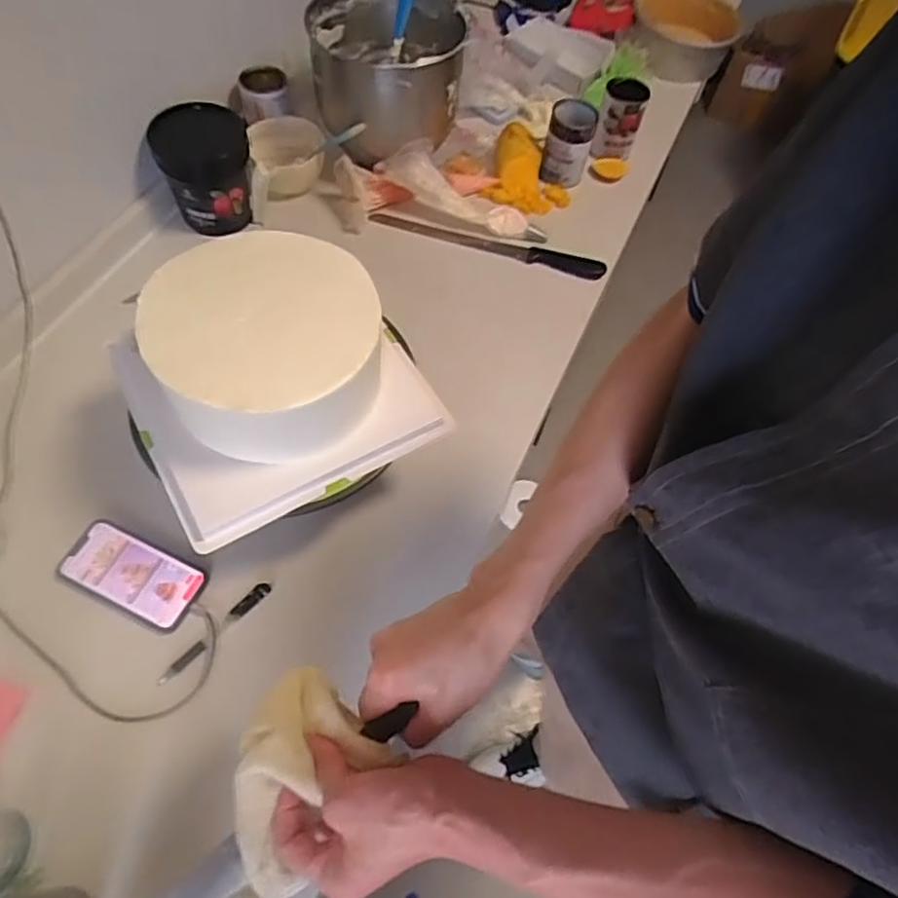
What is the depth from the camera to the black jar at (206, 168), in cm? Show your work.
Opposite edges: (202, 101), (202, 235)
Real size across the line of sight ≈ 19.2 cm
Size in the image = 235 - 101 = 134 px
Focal length ≈ 630 px
Distance = focal length * real size / size in the image = 630 * 19.2 / 134 = 90.3 cm
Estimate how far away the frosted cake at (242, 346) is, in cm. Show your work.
Opposite edges: (135, 343), (381, 343)
Real size across the line of sight ≈ 23.1 cm
Size in the image = 381 - 135 = 246 px
Distance = focal length * real size / size in the image = 630 * 23.1 / 246 = 59.2 cm
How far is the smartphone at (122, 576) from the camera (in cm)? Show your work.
Opposite edges: (75, 544), (191, 606)
Real size across the line of sight ≈ 14.0 cm
Size in the image = sqrt((191 - 75)^2 + (606 - 544)^2) = 132 px
Distance = focal length * real size / size in the image = 630 * 14.0 / 132 = 66.8 cm
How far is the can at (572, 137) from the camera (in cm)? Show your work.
Opposite edges: (578, 98), (559, 186)
Real size across the line of sight ≈ 14.7 cm
Size in the image = sqrt((578 - 559)^2 + (186 - 98)^2) = 90 px
Distance = focal length * real size / size in the image = 630 * 14.7 / 90 = 102.9 cm
